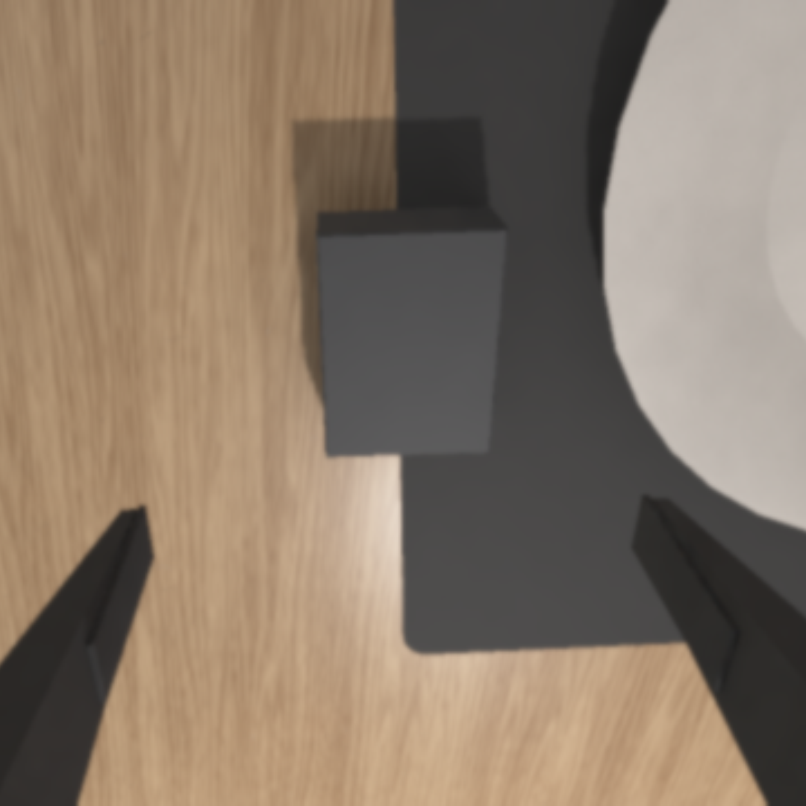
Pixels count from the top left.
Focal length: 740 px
is it lined up with the surface at (x=57, y=115) within 2 inches or not
Reply YES or NO.
Answer: NO.
How should I move — left/right, up/down — so the gripper aims at the box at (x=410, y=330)? Reply in plain English.
Answer: To aim the arm at the box, jog it 0.5 inches right and 0.1 inches up.
What's the planar correction from the current tool axis to the surface at (x=542, y=724)? Reply in plain English.
Answer: To line the gripper up with the surface at (x=542, y=724), it should move 3.4 inches right and 8.0 inches down.
